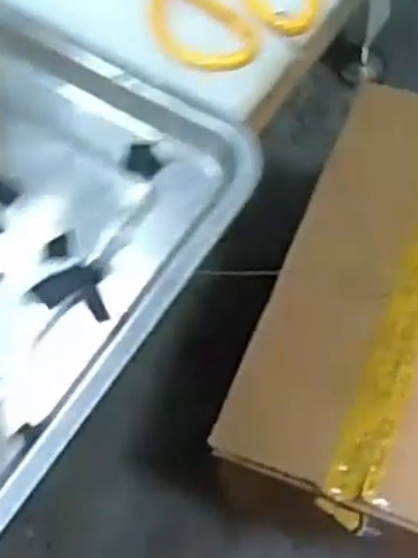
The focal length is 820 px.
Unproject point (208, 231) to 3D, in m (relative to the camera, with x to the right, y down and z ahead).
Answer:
(0.000, -0.026, 0.443)

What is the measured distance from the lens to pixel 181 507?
114.9 cm

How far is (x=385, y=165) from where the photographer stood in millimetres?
1008

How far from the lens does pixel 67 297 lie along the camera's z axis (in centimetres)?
46.2

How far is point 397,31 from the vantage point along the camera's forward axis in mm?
1449

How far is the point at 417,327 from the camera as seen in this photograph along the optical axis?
2.826 feet

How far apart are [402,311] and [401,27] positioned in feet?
2.490

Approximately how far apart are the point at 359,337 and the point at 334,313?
0.161 feet

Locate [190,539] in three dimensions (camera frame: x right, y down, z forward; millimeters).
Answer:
(-22, 357, 1144)

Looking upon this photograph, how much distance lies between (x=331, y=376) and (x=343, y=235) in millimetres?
174

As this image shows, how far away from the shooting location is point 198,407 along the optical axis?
45.93 inches

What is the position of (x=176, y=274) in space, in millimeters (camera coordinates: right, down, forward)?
(-16, -3, 438)

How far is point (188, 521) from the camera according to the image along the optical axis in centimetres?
114.8

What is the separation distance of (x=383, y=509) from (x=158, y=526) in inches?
17.17

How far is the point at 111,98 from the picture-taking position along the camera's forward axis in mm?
488

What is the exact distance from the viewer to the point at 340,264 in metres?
1.007

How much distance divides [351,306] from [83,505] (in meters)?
0.445
